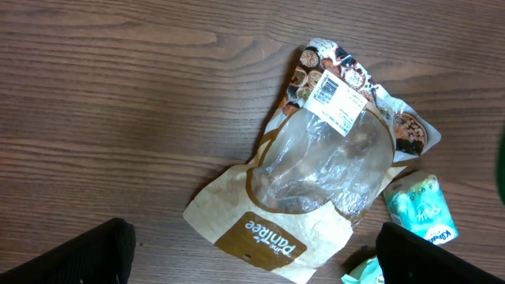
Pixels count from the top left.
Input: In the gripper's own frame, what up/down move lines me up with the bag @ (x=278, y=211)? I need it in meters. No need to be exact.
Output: Down by 0.08 meters
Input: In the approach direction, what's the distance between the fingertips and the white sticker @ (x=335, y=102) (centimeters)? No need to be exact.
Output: 14 centimeters
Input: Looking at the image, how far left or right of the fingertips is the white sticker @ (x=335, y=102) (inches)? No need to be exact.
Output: Right by 3 inches
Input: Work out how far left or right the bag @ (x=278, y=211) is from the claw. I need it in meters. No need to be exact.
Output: Right by 0.02 meters
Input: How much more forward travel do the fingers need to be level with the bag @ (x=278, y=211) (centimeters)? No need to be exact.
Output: 10 centimeters
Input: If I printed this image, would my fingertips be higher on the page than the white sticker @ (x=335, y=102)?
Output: No
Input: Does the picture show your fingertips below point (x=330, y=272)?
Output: No
